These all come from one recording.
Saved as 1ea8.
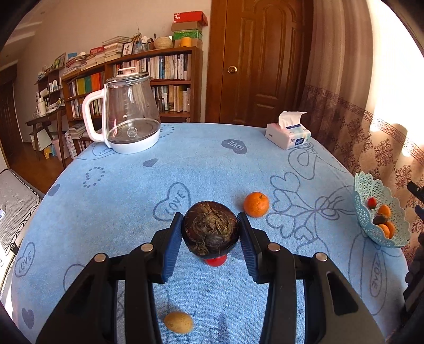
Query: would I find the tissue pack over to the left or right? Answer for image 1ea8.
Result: right
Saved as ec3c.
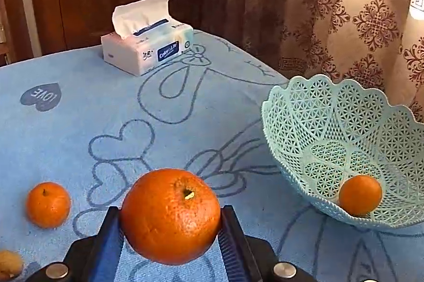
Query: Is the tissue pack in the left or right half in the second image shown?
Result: left
